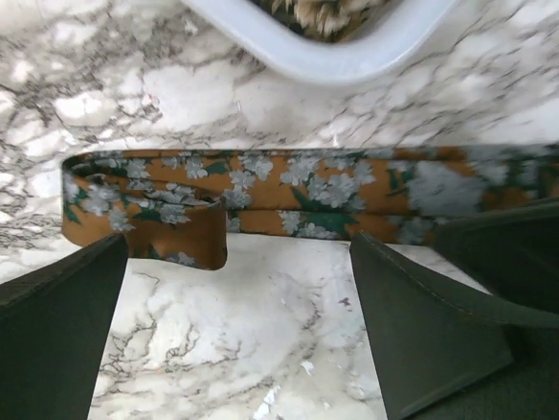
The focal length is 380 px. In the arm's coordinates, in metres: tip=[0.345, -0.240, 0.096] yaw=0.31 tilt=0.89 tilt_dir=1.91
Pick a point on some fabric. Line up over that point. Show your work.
Fabric: pixel (217, 192)
Spot straight below the gripper: (249, 227)
Offset right in the picture ≈ -0.018 m
Offset up in the picture ≈ 0.022 m
Picture right, in the arm's axes = (cos(yaw), sin(yaw)) = (cos(0.31), sin(0.31)) = (0.952, 0.305)
Picture up, in the arm's axes = (-sin(yaw), cos(yaw)) = (-0.305, 0.952)
Move = offset right × picture right + offset up × picture up = -0.018 × (0.952, 0.305) + 0.022 × (-0.305, 0.952) = (-0.024, 0.015) m
New position = tip + move = (0.345, -0.240) + (-0.024, 0.015) = (0.321, -0.225) m
Length of the move = √((-0.024)² + 0.015²) = 0.028 m
Lined up to begin with (within 0.02 m)? 0.028 ≥ 0.02, so no
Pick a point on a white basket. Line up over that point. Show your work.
White basket: pixel (396, 35)
Spot straight below the gripper: (249, 227)
Offset right in the picture ≈ 0.054 m
Offset up in the picture ≈ 0.072 m
Picture right, in the arm's axes = (cos(yaw), sin(yaw)) = (cos(0.31), sin(0.31)) = (0.952, 0.305)
Picture up, in the arm's axes = (-sin(yaw), cos(yaw)) = (-0.305, 0.952)
Move = offset right × picture right + offset up × picture up = 0.054 × (0.952, 0.305) + 0.072 × (-0.305, 0.952) = (0.029, 0.085) m
New position = tip + move = (0.345, -0.240) + (0.029, 0.085) = (0.374, -0.155) m
Length of the move = √(0.029² + 0.085²) = 0.090 m
Lined up to begin with (within 0.02 m)? 0.090 ≥ 0.02, so no
